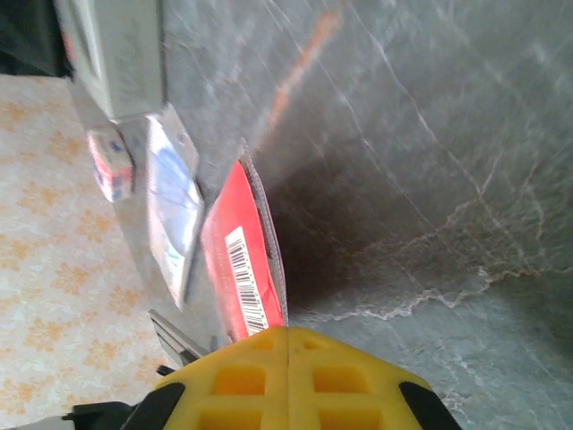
1. How far is pixel (393, 27) from me, looking through this camera in cm? Round it. Answer in JSON.
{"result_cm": 8}
2. Please report how much more distance separates the camera from pixel (49, 342) than from pixel (162, 231). (in cm) Round it. Answer in JSON.
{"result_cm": 25}
3. I'd like the distance from the camera to pixel (511, 392). (in cm) Round it. Answer in JSON.
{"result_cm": 9}
